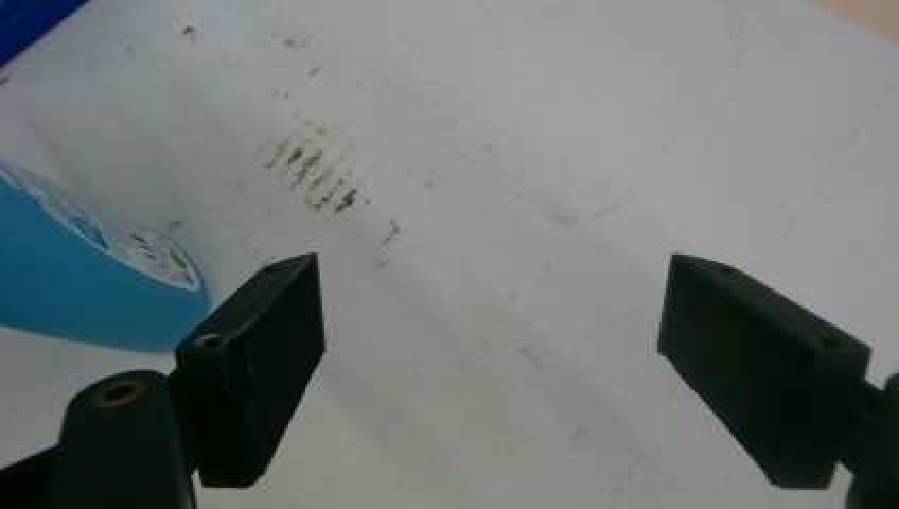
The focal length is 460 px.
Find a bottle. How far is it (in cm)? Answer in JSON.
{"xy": [100, 283], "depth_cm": 17.6}
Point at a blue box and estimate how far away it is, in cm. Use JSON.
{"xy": [28, 26], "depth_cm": 31.6}
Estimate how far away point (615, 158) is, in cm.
24.8
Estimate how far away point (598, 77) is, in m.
0.265
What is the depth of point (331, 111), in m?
0.278
